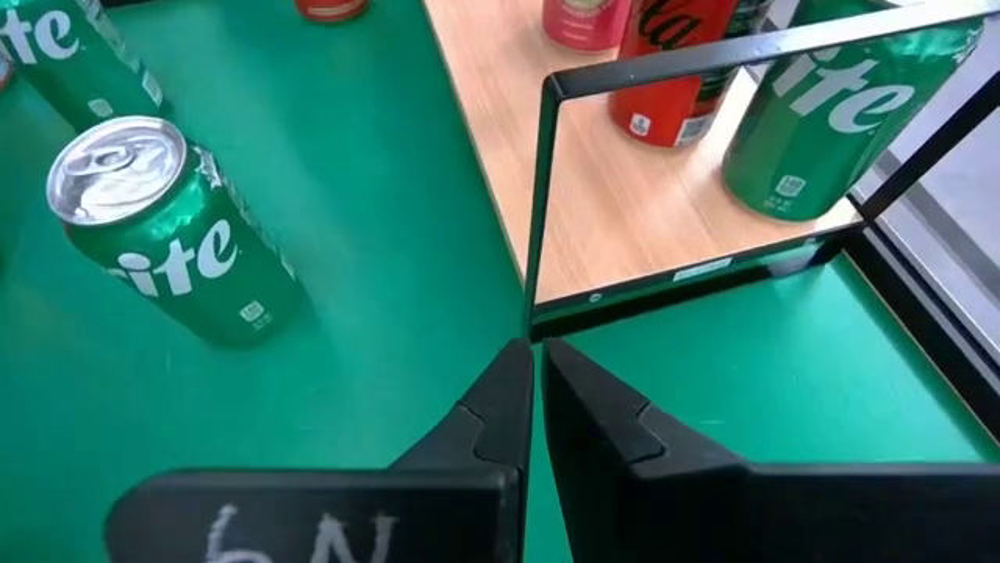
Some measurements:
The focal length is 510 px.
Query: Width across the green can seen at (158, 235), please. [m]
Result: 0.063 metres.
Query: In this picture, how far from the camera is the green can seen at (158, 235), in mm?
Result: 201 millimetres.
